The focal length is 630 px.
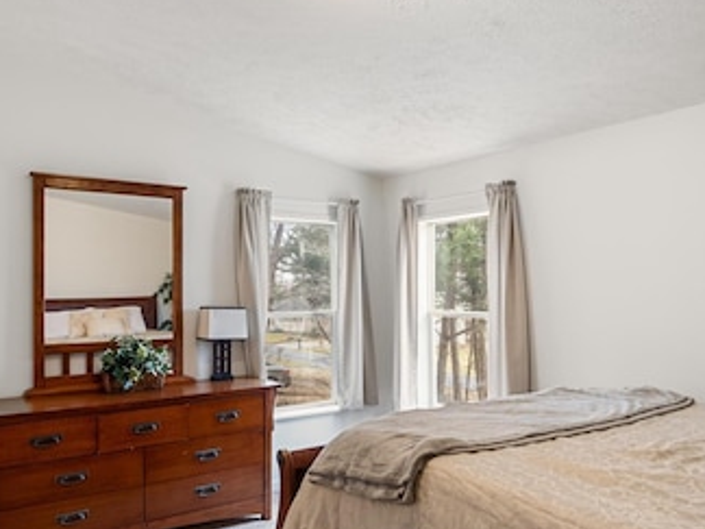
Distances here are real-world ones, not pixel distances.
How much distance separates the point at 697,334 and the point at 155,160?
3.09m

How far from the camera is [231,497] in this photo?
3465 millimetres

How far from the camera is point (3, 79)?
10.8 feet

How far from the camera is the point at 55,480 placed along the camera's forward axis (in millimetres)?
2894

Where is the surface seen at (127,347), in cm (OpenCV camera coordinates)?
(-122, 45, 336)

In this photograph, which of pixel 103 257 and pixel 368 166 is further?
pixel 368 166

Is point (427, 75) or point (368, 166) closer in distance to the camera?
point (427, 75)

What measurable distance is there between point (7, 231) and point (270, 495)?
6.79ft

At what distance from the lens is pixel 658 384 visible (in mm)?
3291

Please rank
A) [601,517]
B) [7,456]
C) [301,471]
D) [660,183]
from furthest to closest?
[660,183], [7,456], [301,471], [601,517]

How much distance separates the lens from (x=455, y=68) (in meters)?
3.05

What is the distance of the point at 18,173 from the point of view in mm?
3319

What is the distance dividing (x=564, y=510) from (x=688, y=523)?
0.25 meters

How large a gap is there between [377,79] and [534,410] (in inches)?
70.5

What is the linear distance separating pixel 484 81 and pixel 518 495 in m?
2.17

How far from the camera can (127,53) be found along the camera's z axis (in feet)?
10.6

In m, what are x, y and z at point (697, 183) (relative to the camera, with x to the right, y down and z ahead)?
(1.67, -0.39, 3.14)

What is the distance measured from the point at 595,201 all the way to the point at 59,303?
118 inches

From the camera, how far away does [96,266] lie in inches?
139

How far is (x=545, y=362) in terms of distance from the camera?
12.5ft

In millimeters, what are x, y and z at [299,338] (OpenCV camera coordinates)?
(-390, 537, 4513)

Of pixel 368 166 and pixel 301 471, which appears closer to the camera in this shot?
pixel 301 471

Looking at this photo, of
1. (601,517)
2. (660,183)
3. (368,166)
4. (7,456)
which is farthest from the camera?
(368,166)
